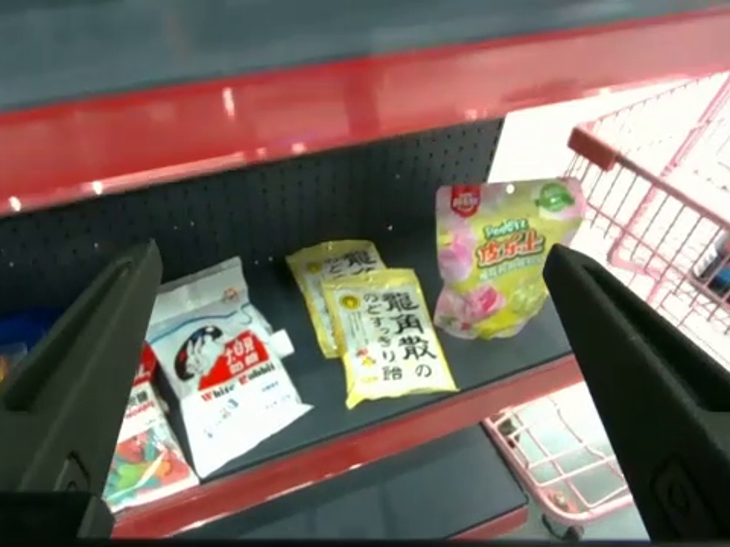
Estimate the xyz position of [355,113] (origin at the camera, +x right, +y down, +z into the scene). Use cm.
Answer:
(-0.5, -8.1, 25.3)

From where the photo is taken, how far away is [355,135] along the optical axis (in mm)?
257

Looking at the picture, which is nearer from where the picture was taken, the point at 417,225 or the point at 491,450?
the point at 417,225

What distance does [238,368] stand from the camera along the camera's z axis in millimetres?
550

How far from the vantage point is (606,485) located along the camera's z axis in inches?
39.65

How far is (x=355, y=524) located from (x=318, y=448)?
0.405 metres

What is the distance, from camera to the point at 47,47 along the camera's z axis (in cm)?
24.0

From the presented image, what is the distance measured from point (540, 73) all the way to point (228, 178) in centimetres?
42.0

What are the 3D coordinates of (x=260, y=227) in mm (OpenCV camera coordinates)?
(-144, -64, 679)

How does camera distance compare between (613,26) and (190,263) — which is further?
(190,263)

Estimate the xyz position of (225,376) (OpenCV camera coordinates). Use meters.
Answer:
(-0.156, 0.115, 0.543)

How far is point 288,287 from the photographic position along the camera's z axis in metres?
0.691

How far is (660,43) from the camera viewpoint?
0.317 m

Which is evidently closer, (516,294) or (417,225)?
(516,294)

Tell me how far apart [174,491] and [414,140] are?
52.9 cm

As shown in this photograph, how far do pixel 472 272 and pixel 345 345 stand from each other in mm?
172

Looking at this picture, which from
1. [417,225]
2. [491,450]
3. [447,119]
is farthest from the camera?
[491,450]

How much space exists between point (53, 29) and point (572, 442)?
111.7cm

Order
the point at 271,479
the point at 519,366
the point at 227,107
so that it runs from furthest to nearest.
the point at 519,366, the point at 271,479, the point at 227,107

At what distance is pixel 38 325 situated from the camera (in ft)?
1.899

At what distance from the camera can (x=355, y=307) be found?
25.18 inches

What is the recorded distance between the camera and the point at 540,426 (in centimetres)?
110.8

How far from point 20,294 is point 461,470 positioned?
0.787 meters
